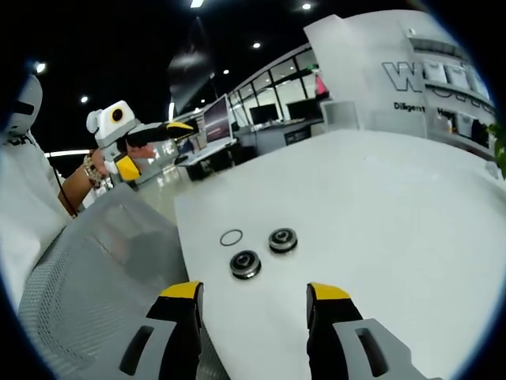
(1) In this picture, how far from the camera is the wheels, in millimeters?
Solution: 210 millimeters
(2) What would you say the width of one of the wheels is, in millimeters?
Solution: 42 millimeters
